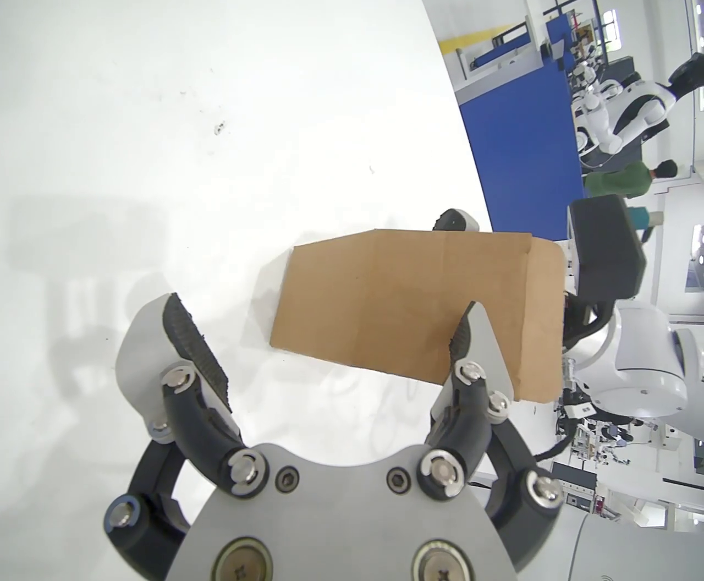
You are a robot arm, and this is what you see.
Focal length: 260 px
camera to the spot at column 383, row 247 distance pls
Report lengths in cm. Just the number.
15.1
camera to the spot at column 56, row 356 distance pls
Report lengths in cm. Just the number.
11.9
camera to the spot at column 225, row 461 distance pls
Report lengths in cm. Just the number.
6.1
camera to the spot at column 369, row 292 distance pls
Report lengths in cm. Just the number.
15.1
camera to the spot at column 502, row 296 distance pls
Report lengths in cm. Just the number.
12.8
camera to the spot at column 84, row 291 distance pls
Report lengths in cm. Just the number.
12.7
